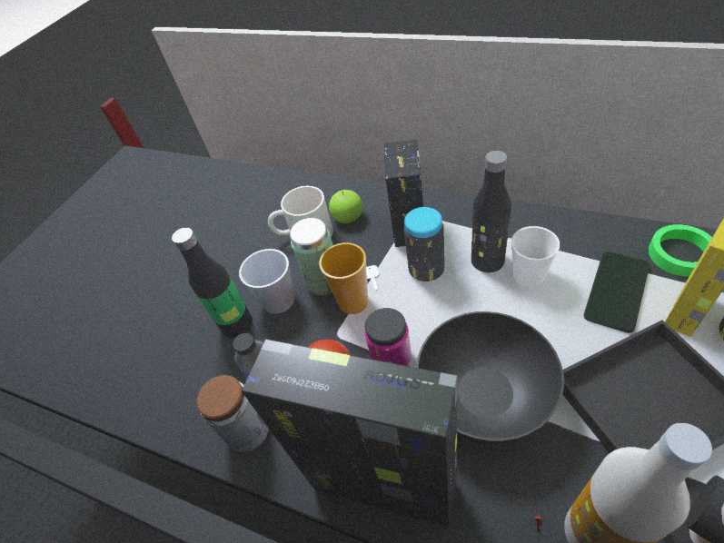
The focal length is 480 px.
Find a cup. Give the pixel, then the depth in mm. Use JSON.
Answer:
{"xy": [533, 248], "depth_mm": 832}

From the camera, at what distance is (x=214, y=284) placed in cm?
75.4

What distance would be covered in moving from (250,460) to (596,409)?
1.647 feet

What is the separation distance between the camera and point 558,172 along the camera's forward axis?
3.987 ft

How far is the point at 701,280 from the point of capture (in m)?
0.653

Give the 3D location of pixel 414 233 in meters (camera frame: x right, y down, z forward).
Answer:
(0.085, -0.061, 0.781)

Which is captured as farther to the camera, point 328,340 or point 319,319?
point 319,319

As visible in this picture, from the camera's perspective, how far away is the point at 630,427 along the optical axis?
0.657 m

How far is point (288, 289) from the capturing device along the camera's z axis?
2.771 feet

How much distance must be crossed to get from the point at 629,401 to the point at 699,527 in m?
0.206

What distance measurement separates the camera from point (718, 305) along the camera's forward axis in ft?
2.486

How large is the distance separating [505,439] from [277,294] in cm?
42.9

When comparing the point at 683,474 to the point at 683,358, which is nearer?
the point at 683,474

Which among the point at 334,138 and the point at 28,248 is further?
the point at 334,138

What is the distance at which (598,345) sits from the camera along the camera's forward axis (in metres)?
0.744

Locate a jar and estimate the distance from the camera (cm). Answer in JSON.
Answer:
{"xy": [424, 243], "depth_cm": 78.9}

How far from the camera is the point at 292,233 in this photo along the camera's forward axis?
0.803 metres

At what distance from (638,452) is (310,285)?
1.876 ft

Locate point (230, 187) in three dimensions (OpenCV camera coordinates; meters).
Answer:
(-0.311, -0.198, 1.138)
